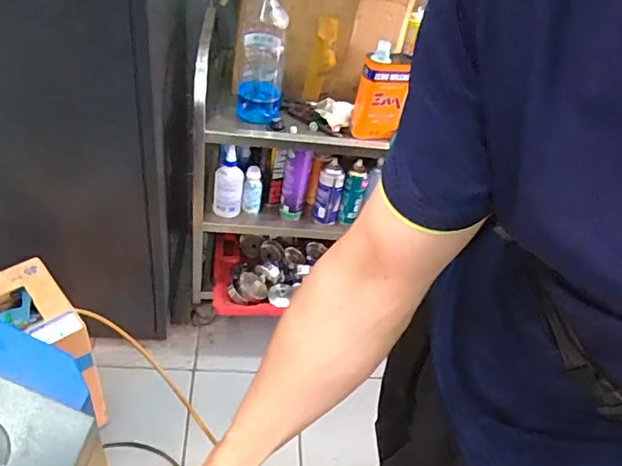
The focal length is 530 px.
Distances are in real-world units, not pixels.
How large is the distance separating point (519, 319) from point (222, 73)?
1.155 meters

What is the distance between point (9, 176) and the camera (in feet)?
4.240

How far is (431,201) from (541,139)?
0.283 ft

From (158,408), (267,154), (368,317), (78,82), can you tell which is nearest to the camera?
(368,317)

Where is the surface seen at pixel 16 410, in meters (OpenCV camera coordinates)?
(-0.265, 0.160, 0.461)

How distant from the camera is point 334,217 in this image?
4.710 ft

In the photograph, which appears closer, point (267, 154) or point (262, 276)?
point (267, 154)

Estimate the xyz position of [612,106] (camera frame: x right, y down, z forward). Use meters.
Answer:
(0.133, -0.056, 0.239)

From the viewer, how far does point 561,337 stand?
0.466 meters

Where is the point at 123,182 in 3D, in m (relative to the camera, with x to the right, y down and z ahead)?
(-0.539, -0.146, 1.481)

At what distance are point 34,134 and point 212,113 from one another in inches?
17.01

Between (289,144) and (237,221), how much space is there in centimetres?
28.9

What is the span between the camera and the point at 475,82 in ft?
0.933

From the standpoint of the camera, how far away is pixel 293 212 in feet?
4.732

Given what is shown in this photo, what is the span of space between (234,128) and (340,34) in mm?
322

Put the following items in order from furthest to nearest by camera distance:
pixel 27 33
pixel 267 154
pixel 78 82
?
1. pixel 267 154
2. pixel 78 82
3. pixel 27 33

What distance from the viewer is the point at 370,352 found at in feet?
1.492

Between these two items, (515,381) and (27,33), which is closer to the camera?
(515,381)

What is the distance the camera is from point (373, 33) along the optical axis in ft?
4.014

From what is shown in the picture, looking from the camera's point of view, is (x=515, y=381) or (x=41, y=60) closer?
(x=515, y=381)

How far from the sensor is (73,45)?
1.051 meters

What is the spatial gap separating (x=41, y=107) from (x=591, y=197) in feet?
4.006

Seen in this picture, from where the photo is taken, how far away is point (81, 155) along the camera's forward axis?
1345 mm
